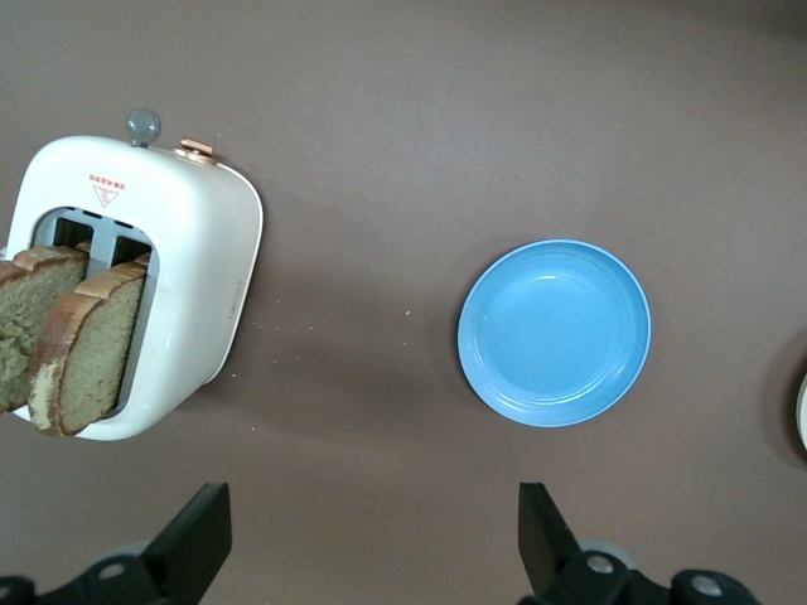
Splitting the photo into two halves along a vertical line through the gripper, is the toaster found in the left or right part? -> left
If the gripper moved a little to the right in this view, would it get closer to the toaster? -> no
